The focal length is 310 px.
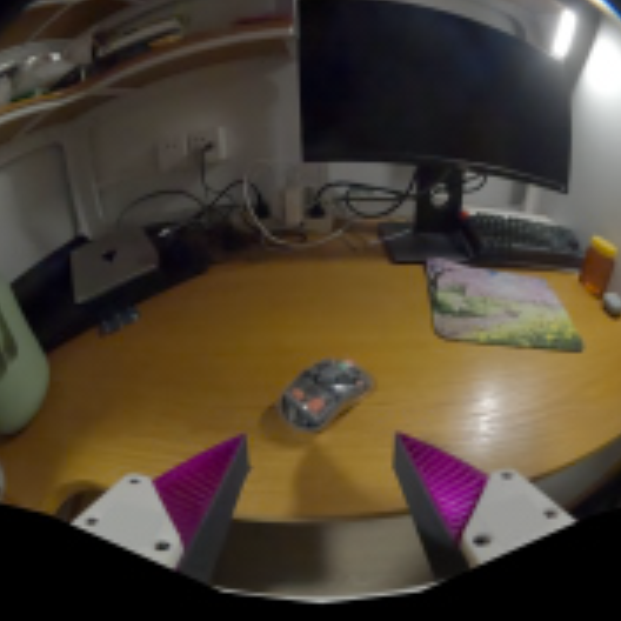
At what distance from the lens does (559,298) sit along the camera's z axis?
43.8 cm

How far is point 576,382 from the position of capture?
0.932ft

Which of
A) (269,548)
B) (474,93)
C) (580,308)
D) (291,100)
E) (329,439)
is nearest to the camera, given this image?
(329,439)

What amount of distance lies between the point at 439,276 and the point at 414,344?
18.3cm

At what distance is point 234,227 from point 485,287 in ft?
1.784

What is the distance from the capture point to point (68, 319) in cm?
40.2

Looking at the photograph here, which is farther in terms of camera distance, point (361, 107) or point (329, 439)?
point (361, 107)

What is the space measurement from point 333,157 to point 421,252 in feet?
0.806

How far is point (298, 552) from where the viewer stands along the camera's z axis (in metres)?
0.752

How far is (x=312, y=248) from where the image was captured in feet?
2.003

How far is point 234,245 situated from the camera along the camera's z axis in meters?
0.634

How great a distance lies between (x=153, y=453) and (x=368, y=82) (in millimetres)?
576

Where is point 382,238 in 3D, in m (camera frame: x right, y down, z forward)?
(0.150, -0.152, 0.622)

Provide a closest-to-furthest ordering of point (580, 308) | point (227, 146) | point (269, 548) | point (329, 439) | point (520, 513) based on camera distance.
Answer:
point (520, 513)
point (329, 439)
point (580, 308)
point (227, 146)
point (269, 548)

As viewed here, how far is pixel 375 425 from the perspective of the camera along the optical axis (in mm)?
282

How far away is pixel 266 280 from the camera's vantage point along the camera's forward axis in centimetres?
51.4

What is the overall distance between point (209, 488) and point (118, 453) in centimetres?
23.5

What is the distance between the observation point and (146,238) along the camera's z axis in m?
0.578

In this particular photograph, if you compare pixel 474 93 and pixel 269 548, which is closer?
pixel 474 93

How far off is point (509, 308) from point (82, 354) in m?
0.675

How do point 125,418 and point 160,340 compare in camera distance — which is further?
point 160,340

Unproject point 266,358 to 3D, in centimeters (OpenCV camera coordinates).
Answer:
(-5.3, 5.7, 36.5)

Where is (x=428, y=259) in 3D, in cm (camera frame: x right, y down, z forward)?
(21.7, -9.6, 53.7)
